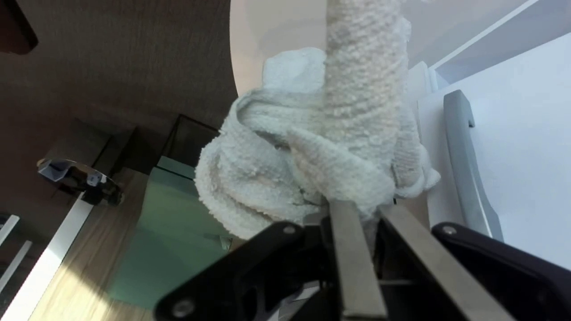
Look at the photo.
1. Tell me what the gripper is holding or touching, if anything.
The gripper is holding a bunched-up white cloth that looks like terry towelling.
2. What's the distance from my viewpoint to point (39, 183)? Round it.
9 ft.
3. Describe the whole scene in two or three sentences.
A dark gripper with metal-looking fingers holds a crumpled white cloth in the middle of the view. To the right are white surfaces with a curved grey handle-like piece, and a pale rounded surface is behind the cloth at the top. On the left are a dark brown area, a pale green object and a wood-toned surface catching some light.
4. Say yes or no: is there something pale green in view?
Yes, at the lower left.
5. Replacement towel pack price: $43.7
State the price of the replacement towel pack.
The replacement towel pack costs $43.7.
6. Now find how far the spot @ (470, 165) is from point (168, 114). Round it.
6 ft.
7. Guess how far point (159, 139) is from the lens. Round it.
6 ft.
